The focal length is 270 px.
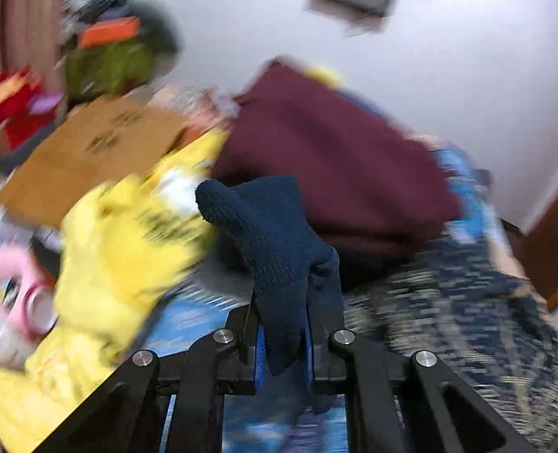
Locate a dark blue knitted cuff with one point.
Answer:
[273, 243]

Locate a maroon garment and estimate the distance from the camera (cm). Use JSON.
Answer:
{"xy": [327, 165], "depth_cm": 22.8}

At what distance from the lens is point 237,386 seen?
0.218 ft

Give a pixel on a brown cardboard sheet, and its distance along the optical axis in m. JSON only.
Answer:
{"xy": [98, 147], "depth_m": 0.492}

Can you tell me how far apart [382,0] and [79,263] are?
149.3 cm

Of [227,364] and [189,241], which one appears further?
[189,241]

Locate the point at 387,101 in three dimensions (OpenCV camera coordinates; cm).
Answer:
(60.9, -70.5, 130.0)

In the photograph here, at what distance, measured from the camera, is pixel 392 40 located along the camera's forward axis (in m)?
1.057

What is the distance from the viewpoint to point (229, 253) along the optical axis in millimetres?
314

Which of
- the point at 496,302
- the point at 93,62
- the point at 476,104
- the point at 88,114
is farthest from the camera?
the point at 476,104

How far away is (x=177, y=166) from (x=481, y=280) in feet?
1.651

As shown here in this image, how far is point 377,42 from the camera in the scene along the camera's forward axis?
108.5cm

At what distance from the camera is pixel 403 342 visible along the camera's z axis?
258 mm

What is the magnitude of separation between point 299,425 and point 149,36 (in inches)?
65.73

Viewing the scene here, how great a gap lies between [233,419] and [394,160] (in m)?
0.315

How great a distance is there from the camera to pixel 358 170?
0.235 meters

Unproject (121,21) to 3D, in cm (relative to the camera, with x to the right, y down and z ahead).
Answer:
(-74.6, -94.3, 79.4)

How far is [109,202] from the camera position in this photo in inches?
13.70

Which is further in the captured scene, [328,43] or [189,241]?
[328,43]

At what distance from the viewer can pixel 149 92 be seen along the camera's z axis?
0.838m
